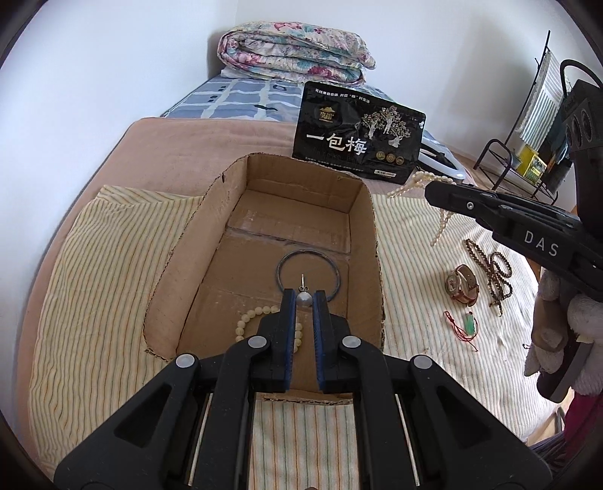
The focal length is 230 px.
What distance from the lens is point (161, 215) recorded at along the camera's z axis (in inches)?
10.40

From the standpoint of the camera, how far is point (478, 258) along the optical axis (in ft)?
1.091

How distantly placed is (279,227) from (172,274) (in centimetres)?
14.7

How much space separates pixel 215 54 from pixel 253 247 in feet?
3.749

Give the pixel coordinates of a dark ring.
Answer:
[308, 274]

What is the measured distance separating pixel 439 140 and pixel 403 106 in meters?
1.795

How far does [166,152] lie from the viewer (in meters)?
0.364

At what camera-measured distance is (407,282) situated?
0.272 metres

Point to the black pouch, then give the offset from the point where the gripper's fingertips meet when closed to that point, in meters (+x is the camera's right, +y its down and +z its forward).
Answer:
[358,132], offset (0.100, -0.222, 0.245)

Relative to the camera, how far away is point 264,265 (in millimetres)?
249

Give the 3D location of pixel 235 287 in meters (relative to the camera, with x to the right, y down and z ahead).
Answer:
(-0.068, 0.051, 0.226)

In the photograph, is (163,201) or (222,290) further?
(163,201)

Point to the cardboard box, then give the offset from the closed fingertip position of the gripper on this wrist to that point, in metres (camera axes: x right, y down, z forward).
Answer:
(264, 211), offset (-0.049, -0.069, 0.167)

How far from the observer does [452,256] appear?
0.319 meters

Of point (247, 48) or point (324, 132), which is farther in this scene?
point (247, 48)

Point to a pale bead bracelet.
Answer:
(245,320)

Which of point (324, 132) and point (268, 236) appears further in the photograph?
point (324, 132)

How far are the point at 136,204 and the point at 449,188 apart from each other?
36.2 cm

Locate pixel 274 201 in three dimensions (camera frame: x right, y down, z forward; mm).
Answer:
(-38, -50, 315)

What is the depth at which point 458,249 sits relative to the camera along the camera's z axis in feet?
1.090

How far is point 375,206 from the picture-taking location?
359 mm
